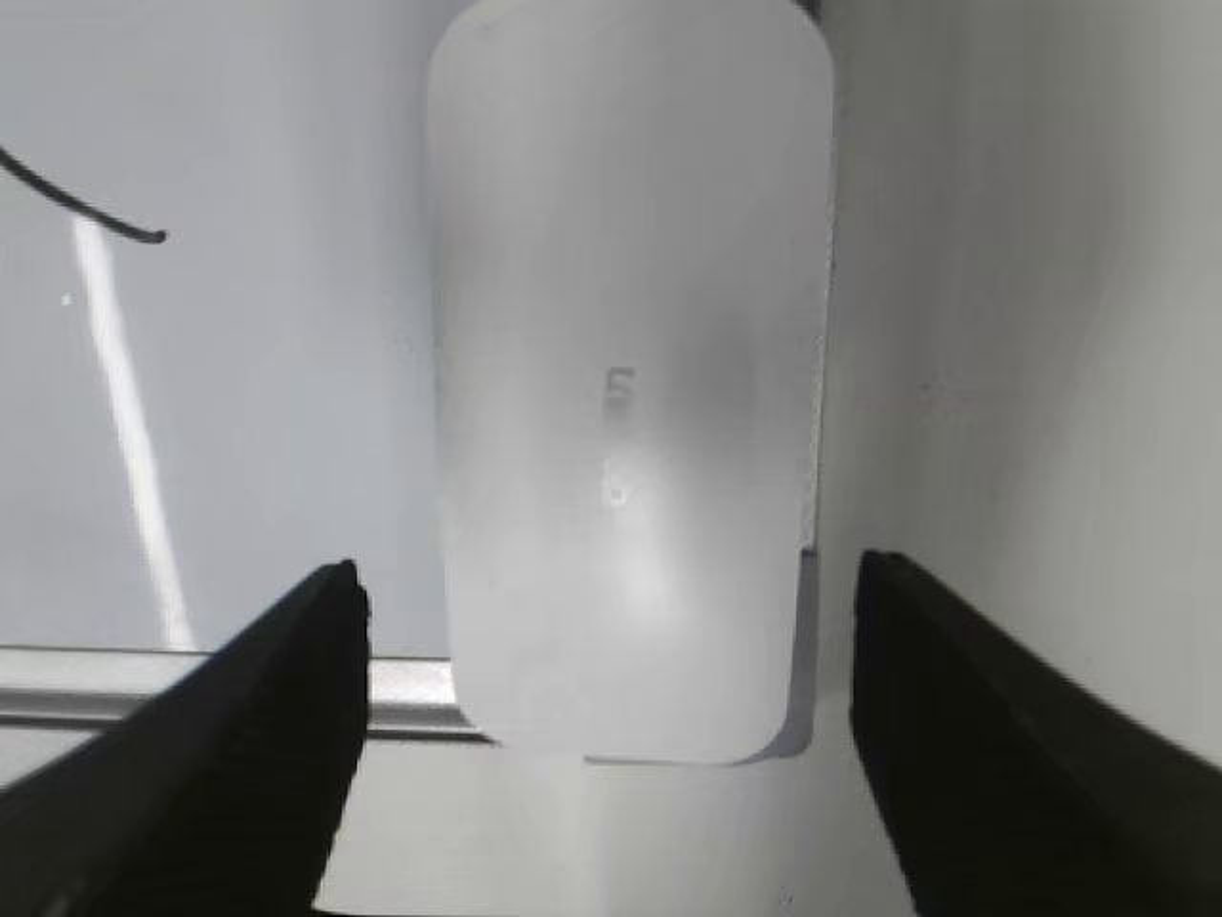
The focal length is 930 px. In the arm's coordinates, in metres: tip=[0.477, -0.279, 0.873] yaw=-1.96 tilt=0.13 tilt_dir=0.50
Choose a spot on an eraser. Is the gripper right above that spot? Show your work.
Eraser: pixel (621, 383)
Where the gripper would land: (624, 502)
Error right in the image ≈ -0.001 m
Error up in the image ≈ 0.020 m
Image right, in the arm's axes = (cos(yaw), sin(yaw)) = (cos(-1.96), sin(-1.96)) = (-0.379, -0.925)
Image up, in the arm's axes = (-sin(yaw), cos(yaw)) = (0.925, -0.379)
Move = error right × image right + error up × image up = -0.001 × (-0.379, -0.925) + 0.020 × (0.925, -0.379) = (0.019, -0.007) m
Target = tip + move = (0.477, -0.279) + (0.019, -0.007) = (0.496, -0.286) m
Length of the move = √(0.019² + (-0.007)²) = 0.02025 m
Lined up (within 0.02 m)? 0.02025 ≥ 0.02, so no
